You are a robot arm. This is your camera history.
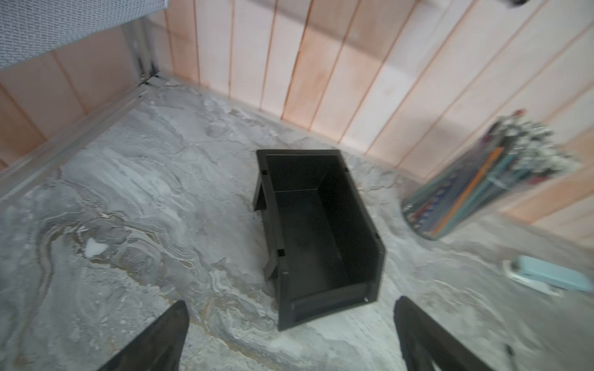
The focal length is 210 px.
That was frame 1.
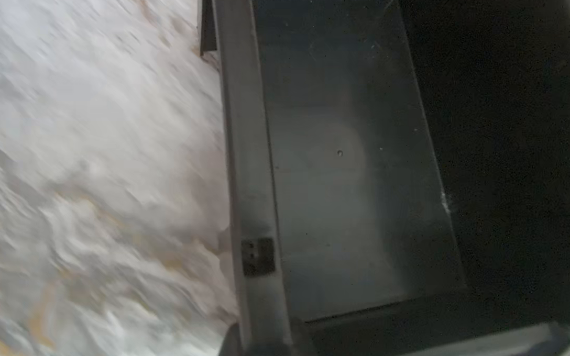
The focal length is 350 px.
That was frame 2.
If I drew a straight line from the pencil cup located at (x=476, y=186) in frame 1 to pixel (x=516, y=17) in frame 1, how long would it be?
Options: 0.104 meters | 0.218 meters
0.218 meters
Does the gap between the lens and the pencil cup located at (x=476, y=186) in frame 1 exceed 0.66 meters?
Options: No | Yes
No
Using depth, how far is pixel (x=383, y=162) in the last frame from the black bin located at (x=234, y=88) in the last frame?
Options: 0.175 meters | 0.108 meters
0.108 meters
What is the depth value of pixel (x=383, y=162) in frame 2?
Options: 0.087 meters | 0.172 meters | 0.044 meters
0.172 meters
